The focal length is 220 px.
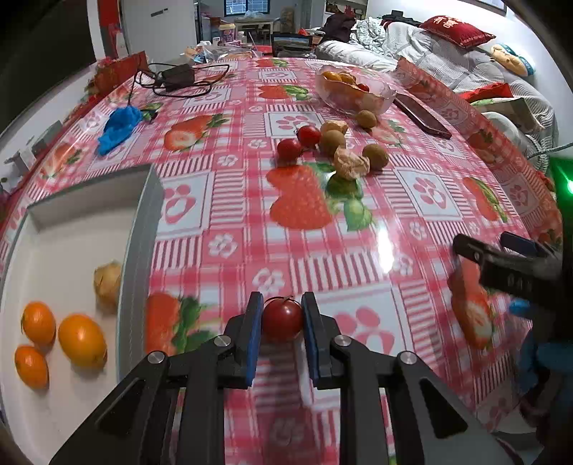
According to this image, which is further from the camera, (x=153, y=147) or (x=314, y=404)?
(x=153, y=147)

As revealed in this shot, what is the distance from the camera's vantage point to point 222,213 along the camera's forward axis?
163 mm

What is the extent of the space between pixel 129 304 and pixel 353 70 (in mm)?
675

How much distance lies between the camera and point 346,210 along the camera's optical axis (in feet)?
0.554

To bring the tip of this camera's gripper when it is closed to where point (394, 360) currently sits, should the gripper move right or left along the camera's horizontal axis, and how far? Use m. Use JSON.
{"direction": "right", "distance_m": 0.043}

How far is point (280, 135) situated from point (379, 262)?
0.170m

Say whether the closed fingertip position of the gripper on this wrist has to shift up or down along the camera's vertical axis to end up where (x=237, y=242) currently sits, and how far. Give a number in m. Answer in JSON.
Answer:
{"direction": "up", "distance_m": 0.036}

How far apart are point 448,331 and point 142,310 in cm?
20.9

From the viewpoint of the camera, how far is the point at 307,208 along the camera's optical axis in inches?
6.62

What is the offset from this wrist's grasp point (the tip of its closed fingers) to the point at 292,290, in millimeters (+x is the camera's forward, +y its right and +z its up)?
(3, 8, 6)

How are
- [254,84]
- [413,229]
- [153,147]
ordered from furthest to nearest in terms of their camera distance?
[254,84], [153,147], [413,229]

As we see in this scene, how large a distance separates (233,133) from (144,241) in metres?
0.160

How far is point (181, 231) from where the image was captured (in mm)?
154

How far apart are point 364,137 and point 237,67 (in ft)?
1.361

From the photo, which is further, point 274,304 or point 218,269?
point 218,269

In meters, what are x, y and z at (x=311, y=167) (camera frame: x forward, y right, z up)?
(0.194, 0.028, 0.071)

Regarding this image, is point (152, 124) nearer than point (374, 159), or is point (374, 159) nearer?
point (374, 159)

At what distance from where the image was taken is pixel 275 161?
197 mm

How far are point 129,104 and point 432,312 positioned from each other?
1.916 feet

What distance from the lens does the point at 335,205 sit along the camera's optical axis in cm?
17.1

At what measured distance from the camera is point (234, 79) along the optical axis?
342mm

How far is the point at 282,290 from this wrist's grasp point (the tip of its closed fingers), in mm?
7

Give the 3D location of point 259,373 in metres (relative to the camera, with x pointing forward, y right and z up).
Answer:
(0.107, -0.012, -0.072)

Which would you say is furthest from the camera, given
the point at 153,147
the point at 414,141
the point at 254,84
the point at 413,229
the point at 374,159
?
the point at 254,84

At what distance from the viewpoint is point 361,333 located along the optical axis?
12.0cm

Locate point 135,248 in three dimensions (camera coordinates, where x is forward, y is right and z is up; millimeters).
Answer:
(115, -89, -3)

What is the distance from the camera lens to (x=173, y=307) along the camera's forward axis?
0.124 metres
